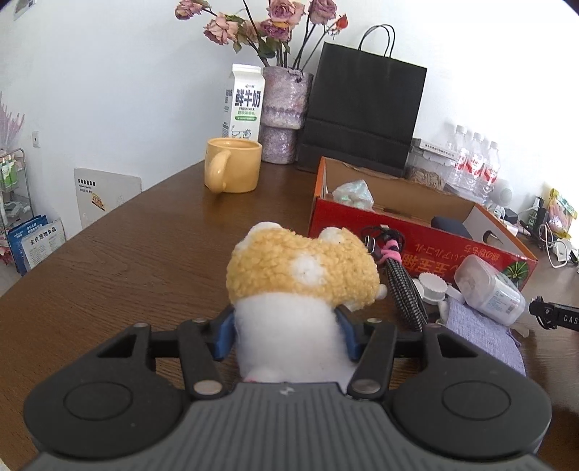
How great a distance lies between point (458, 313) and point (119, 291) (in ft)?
0.957

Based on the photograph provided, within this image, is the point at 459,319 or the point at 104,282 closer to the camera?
the point at 459,319

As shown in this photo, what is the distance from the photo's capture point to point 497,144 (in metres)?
0.563

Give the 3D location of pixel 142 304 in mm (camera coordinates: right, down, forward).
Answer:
(-121, 52, 198)

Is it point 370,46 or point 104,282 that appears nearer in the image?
point 104,282

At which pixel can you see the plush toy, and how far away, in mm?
[300, 279], 126 mm

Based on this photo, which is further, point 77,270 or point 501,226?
point 501,226

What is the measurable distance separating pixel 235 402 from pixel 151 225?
302 mm

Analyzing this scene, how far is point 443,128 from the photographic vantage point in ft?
2.019

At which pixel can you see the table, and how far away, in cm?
(144,261), 24.5 cm

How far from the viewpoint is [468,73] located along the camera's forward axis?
0.517 meters

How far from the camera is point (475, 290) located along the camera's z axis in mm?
228

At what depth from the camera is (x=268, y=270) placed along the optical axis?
12.5cm

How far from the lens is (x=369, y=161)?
59.6 centimetres

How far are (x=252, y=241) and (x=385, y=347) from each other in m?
0.082

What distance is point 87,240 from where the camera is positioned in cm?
25.2

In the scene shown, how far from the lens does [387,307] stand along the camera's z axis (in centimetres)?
24.5

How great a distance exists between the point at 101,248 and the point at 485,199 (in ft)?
2.913

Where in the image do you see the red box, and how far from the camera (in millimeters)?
(416, 246), 269 millimeters

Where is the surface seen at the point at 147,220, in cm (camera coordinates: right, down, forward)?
(-17.9, -2.8, 31.4)
